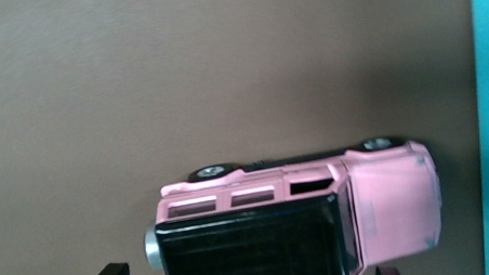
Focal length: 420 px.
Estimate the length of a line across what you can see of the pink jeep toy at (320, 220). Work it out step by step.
Actual size ~ 12.1 cm
Edge pixels: (146, 250), (440, 200)
Apparent size = sqrt((440 - 146)**2 + (250 - 200)**2) = 298 px
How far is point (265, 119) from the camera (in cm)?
19.8
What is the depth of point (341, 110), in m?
0.20
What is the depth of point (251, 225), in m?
0.15
